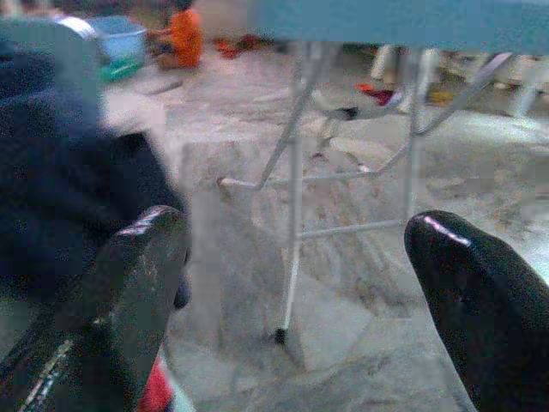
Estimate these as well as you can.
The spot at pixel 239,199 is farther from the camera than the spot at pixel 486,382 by 43 in.
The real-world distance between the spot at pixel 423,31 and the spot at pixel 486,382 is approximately 11 in.
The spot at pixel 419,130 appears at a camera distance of 35 in.
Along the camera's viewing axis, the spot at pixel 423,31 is 11 in out.
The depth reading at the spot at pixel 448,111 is 32 in.
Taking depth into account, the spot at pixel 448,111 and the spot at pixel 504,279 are 34 in apart.
